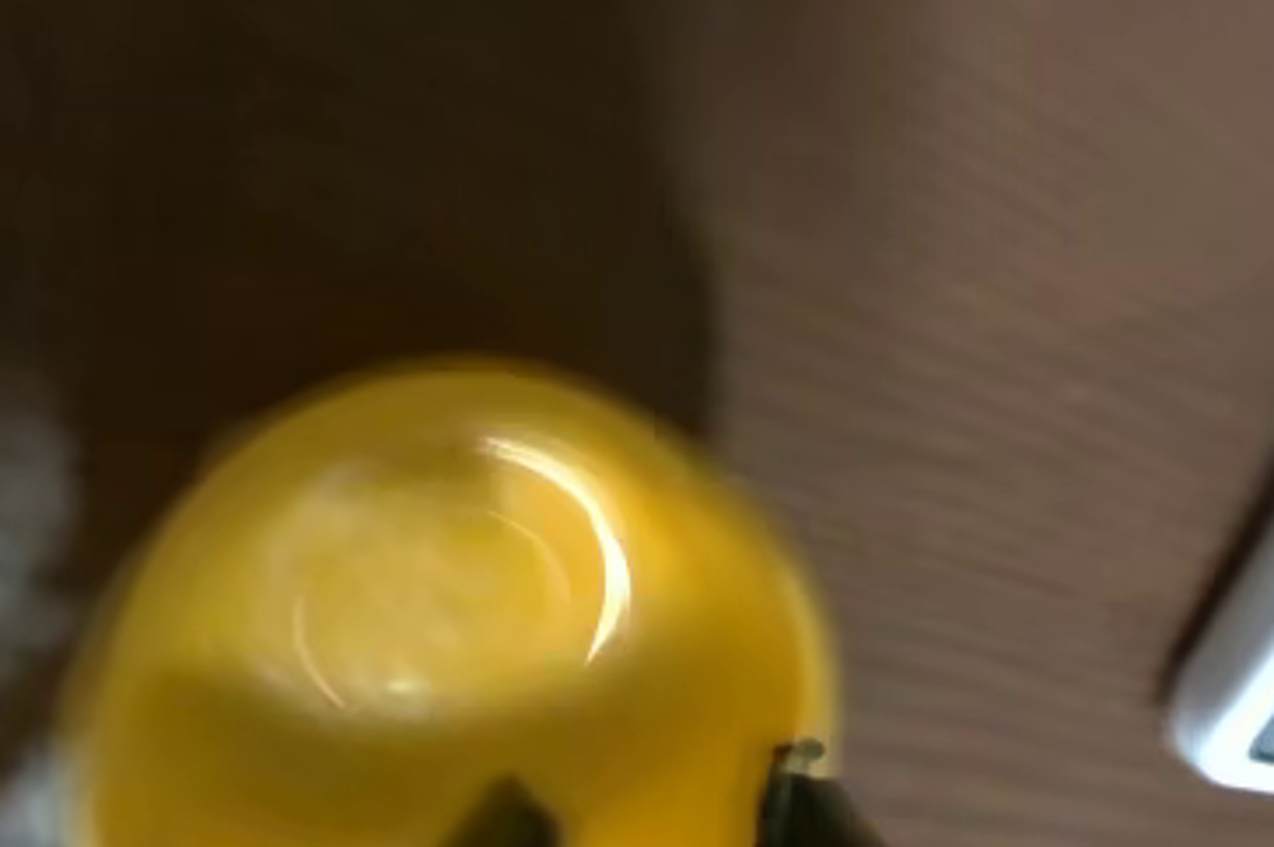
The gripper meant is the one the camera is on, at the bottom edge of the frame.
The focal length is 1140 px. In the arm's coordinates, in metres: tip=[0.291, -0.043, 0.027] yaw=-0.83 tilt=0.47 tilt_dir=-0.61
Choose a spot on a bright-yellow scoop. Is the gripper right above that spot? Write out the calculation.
Bright-yellow scoop: pixel (456, 596)
Where the gripper would land: (538, 684)
Offset right in the picture ≈ -0.007 m
Offset up in the picture ≈ 0.010 m
Picture right, in the arm's axes = (cos(yaw), sin(yaw)) = (cos(-0.83), sin(-0.83)) = (0.675, -0.738)
Picture up, in the arm's axes = (-sin(yaw), cos(yaw)) = (0.738, 0.675)
Move = offset right × picture right + offset up × picture up = -0.007 × (0.675, -0.738) + 0.010 × (0.738, 0.675) = (0.003, 0.012) m
New position = tip + move = (0.291, -0.043) + (0.003, 0.012) = (0.294, -0.031) m
Length of the move = √(0.003² + 0.012²) = 0.012 m
Lined up (within 0.02 m)? 0.012 < 0.02, so yes
